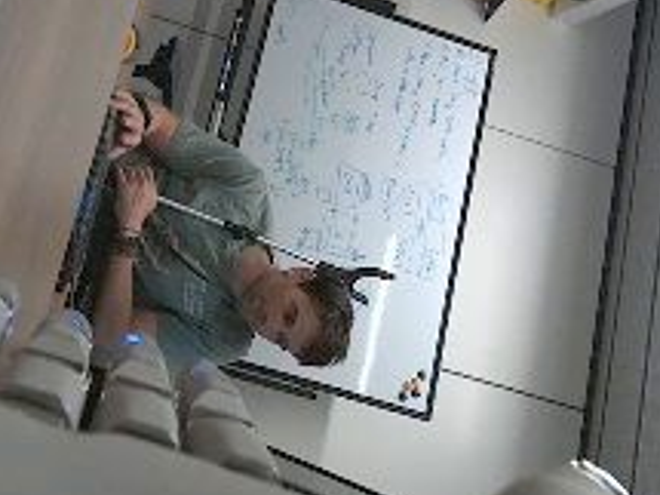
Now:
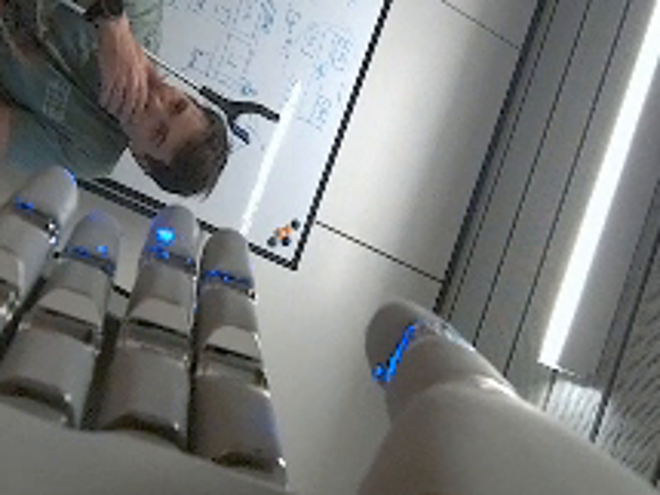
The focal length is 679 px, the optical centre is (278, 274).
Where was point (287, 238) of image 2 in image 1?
[416, 390]
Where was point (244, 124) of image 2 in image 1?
[360, 288]
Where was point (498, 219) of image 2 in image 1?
[631, 336]
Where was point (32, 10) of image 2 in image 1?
[166, 227]
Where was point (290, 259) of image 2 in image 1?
[422, 411]
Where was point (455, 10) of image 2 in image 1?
[542, 145]
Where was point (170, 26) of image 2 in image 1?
[277, 212]
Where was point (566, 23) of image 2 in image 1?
[656, 134]
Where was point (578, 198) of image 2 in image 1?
out of view
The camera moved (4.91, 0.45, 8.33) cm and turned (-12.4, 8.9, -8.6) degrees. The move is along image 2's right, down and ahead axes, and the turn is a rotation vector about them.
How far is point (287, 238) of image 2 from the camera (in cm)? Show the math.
Same point in image 1: (416, 390)
Lens distortion: small, but non-square pixels can throw off triangulation
Depth ≈ 210.0 cm
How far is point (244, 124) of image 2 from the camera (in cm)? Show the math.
Same point in image 1: (360, 288)
Lens distortion: small, but non-square pixels can throw off triangulation
Depth ≈ 204.8 cm
